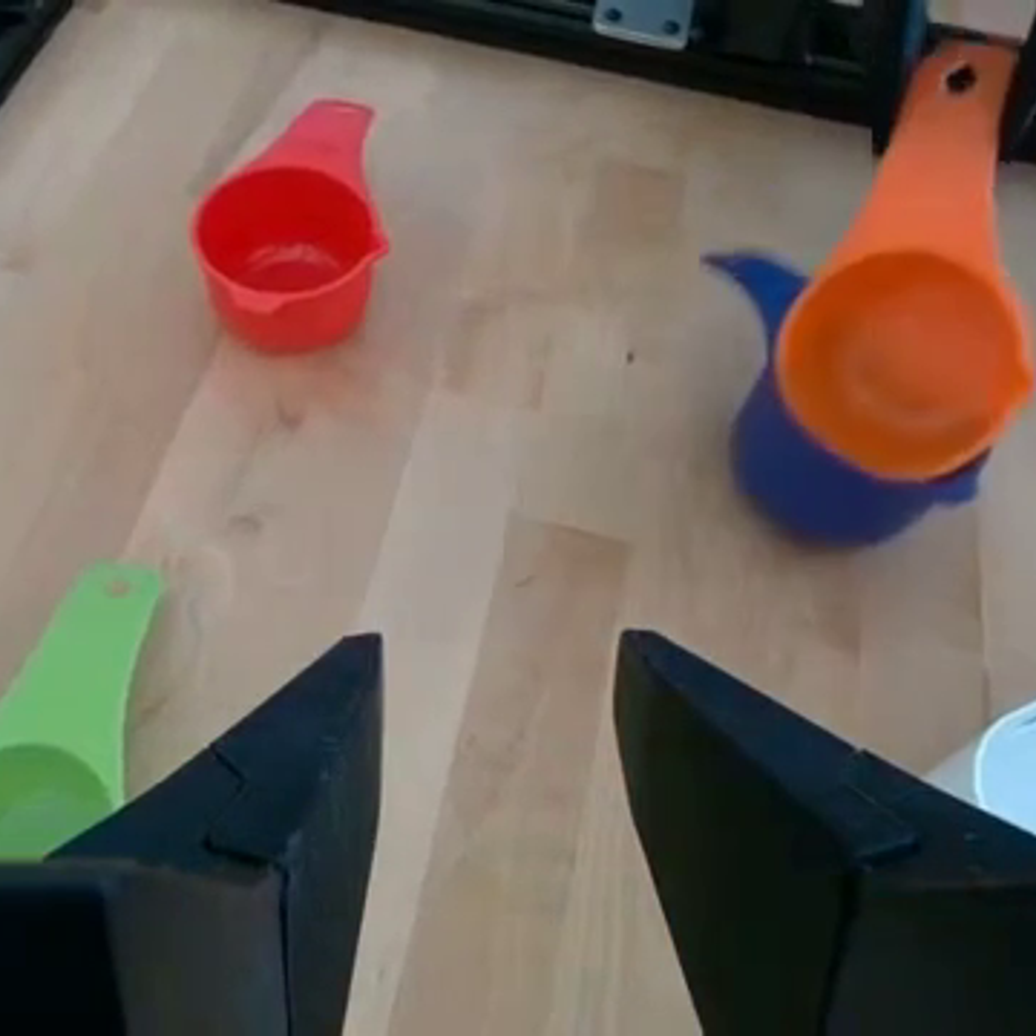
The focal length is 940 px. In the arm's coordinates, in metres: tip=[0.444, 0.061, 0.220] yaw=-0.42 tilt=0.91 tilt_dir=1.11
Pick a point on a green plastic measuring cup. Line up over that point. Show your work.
Green plastic measuring cup: pixel (41, 775)
Going straight down, the gripper lands at: (413, 950)
Gap right in the image: about -0.119 m
Gap up in the image: about 0.046 m
Image right, in the arm's axes = (cos(yaw), sin(yaw)) = (cos(-0.42), sin(-0.42)) = (0.913, -0.408)
Image up, in the arm's axes = (-sin(yaw), cos(yaw)) = (0.408, 0.913)
Move = gap right * image right + gap up * image up = -0.119 * (0.913, -0.408) + 0.046 * (0.408, 0.913) = (-0.090, 0.091) m
Target = tip + move = (0.444, 0.061) + (-0.090, 0.091) = (0.354, 0.152) m
Distance to move = sqrt((-0.090)^2 + 0.091^2) = 0.128 m
Lined up before the move (within 0.02 m)? 0.128 >= 0.02, so no
